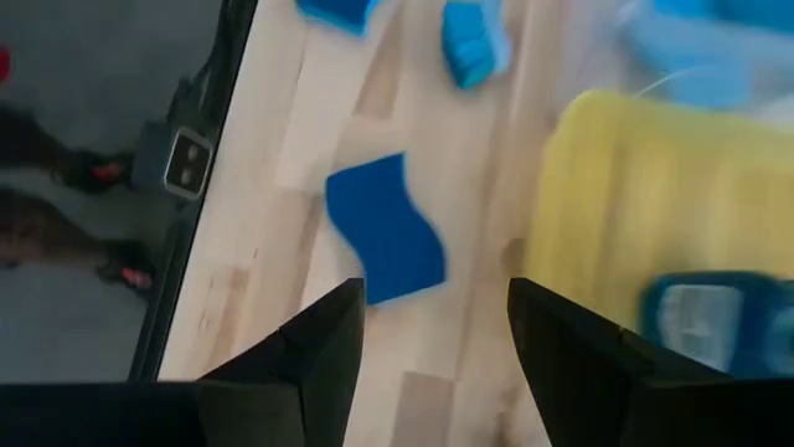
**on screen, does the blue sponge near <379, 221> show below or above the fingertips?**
The blue sponge near <379, 221> appears above the fingertips in the picture.

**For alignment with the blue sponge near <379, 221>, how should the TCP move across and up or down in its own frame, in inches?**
Go 1.2 in left and 2.0 in down.

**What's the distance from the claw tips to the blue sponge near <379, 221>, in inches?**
The blue sponge near <379, 221> is 7.9 in away.

